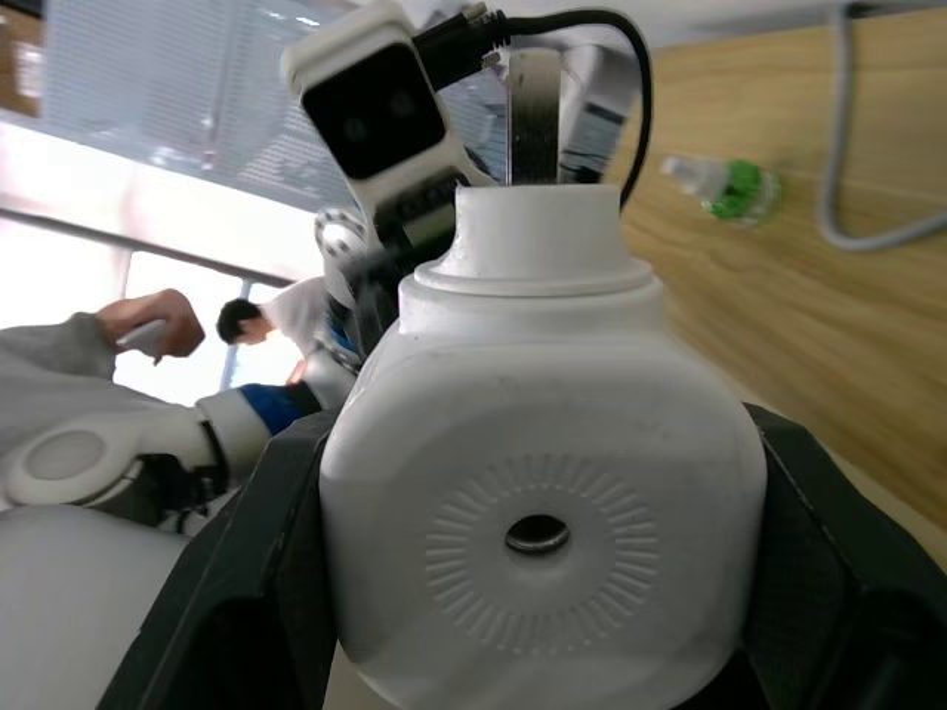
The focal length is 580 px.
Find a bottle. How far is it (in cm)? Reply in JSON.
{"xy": [737, 191], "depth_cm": 42.9}
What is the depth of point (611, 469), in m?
0.070
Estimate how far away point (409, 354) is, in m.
0.071
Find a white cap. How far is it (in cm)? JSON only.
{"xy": [702, 178], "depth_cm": 42.3}
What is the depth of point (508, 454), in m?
0.069
